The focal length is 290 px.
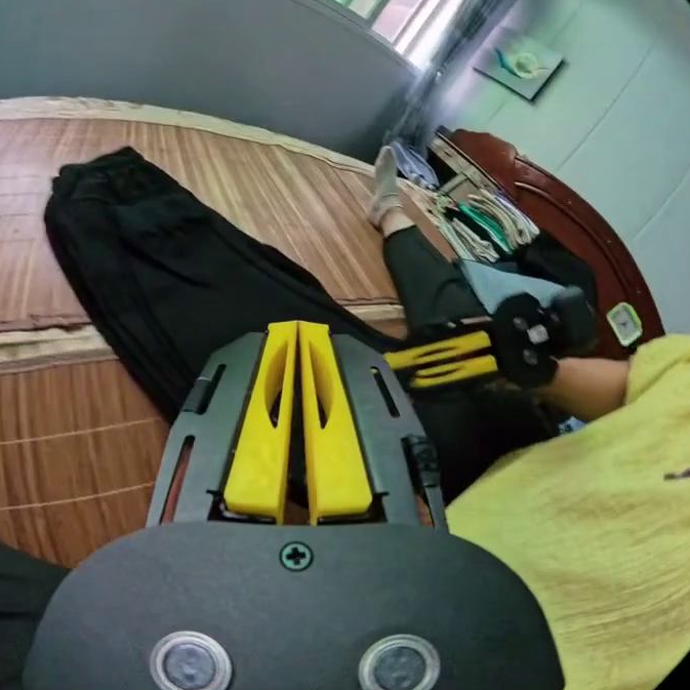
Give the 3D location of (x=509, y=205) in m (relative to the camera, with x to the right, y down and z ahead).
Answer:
(0.806, -0.638, 1.183)

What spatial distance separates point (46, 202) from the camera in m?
0.267

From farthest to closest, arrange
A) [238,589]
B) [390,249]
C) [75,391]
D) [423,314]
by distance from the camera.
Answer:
[390,249] → [423,314] → [75,391] → [238,589]

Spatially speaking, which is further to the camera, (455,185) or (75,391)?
(455,185)

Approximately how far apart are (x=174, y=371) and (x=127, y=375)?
0.197 feet

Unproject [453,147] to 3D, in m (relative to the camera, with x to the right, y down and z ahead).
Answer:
(0.851, -1.406, 1.762)

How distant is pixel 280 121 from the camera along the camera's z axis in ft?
5.005

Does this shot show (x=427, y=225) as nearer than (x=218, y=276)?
No

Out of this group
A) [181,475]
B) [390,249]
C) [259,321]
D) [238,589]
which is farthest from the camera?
[390,249]

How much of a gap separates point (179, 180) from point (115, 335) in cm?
44.6

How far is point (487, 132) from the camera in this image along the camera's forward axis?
1664 mm

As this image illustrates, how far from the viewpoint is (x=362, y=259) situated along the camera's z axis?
74.7 centimetres

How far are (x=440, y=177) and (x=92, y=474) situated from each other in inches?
93.95

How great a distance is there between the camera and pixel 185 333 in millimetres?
328

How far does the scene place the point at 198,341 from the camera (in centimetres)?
33.3

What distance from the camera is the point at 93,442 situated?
22.3cm

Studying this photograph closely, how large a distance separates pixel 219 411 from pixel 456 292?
0.660 meters

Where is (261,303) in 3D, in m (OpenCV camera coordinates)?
(-0.125, -0.063, 0.424)

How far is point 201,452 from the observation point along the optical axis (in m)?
0.066

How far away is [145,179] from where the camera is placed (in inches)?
16.49

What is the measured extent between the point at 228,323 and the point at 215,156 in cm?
61.0

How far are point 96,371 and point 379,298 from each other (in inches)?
23.02

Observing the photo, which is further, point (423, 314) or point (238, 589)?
point (423, 314)
